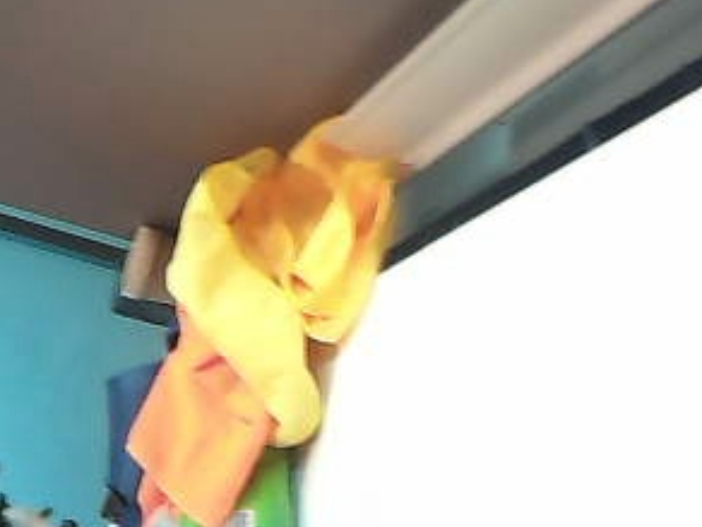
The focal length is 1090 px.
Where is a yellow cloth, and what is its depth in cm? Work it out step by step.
Position in the image: (280, 239)
Endpoints: (178, 237), (362, 309)
Apparent size = √((362 - 178)² + (309 - 237)²) = 198 px
True size ≈ 13.8 cm
Depth = focal length · true size / apparent size = 1090 · 13.8 / 198 = 76.0 cm
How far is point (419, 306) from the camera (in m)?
0.668
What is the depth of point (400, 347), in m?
0.676
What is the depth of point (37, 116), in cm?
90.7
